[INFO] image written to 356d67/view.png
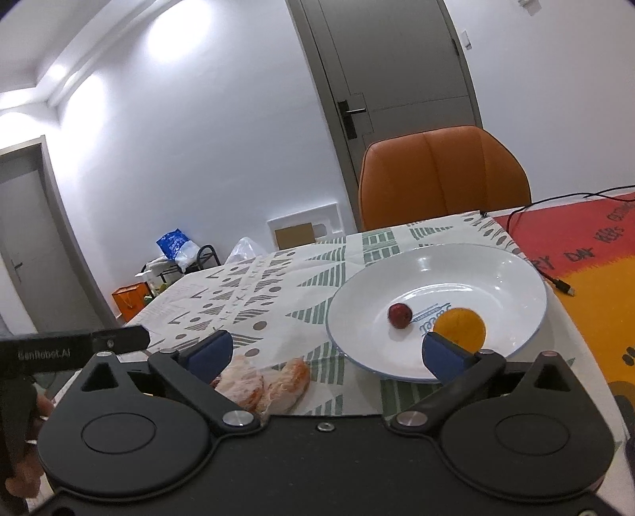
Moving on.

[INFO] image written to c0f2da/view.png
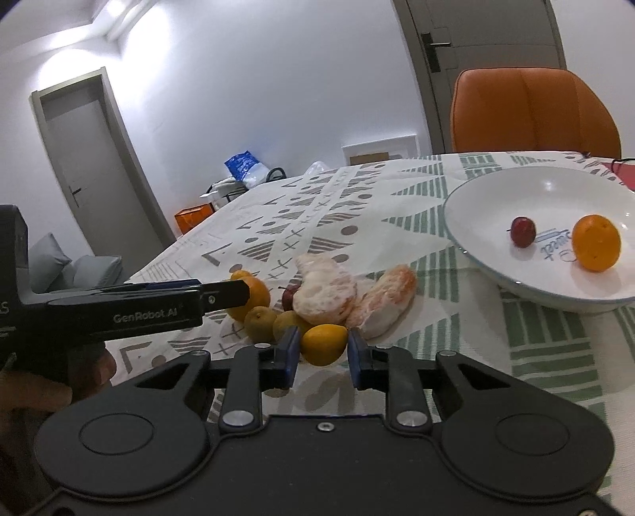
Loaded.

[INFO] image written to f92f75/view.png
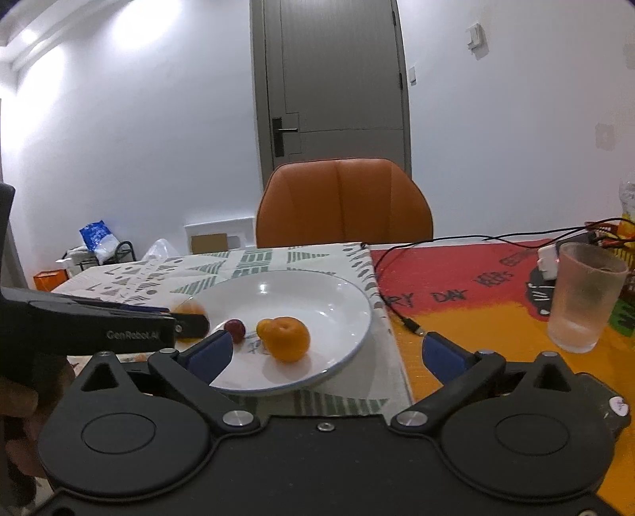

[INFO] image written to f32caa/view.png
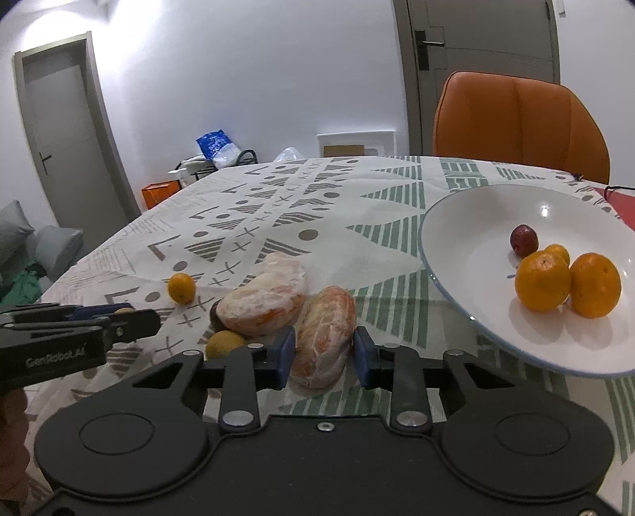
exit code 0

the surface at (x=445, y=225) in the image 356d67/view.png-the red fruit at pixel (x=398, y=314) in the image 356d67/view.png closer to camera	red fruit at pixel (x=398, y=314) in the image 356d67/view.png
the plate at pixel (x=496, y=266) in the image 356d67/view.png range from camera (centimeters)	27.4
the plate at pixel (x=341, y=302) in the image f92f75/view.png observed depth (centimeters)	31.1
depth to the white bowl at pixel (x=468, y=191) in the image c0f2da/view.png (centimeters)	24.6
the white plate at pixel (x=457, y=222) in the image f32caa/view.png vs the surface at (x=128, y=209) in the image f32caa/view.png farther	surface at (x=128, y=209) in the image f32caa/view.png
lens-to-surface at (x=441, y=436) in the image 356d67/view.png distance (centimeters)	4.9
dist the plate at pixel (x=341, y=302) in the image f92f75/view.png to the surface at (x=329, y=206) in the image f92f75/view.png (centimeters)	53.5
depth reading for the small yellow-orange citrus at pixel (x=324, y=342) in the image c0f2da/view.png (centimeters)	12.3
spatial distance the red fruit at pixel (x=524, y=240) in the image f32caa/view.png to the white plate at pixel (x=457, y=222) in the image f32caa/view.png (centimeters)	5.7
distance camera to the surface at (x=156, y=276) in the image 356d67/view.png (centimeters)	195.0
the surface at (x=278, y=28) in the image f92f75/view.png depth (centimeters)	133.3
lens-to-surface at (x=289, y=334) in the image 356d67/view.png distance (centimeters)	32.3
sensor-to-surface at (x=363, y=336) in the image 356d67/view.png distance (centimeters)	26.8
